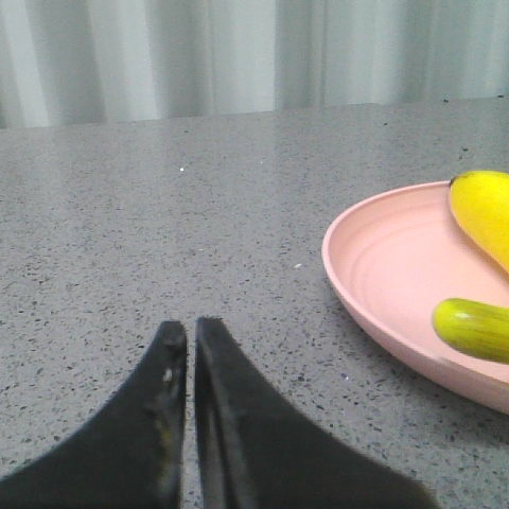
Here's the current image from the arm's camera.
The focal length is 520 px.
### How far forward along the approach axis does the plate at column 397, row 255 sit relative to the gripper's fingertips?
0.172 m forward.

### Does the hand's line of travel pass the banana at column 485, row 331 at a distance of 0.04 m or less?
No

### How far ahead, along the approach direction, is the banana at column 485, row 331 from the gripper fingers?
About 0.037 m along the axis.

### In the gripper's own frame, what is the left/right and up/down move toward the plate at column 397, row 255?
Go 0.120 m to the right and 0.043 m down.

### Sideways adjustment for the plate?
Close to 0.120 m to the right.

